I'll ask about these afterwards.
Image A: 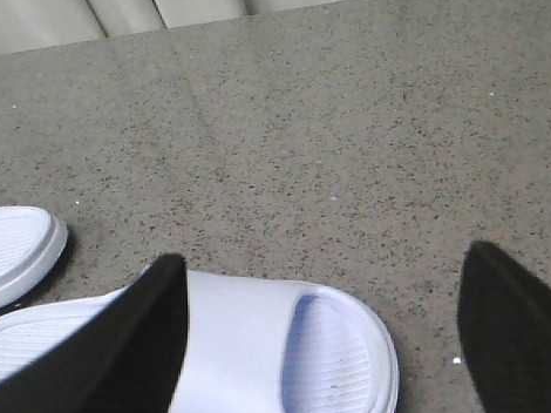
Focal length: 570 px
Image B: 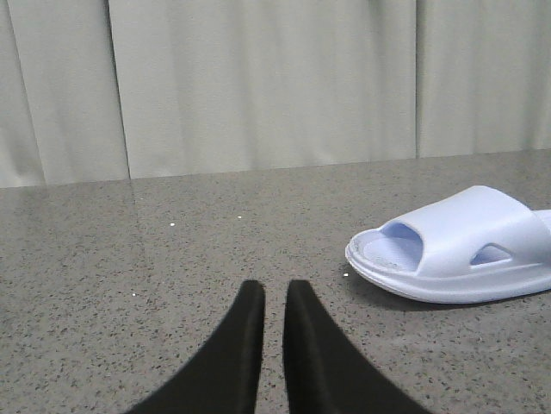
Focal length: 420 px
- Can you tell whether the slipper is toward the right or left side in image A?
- left
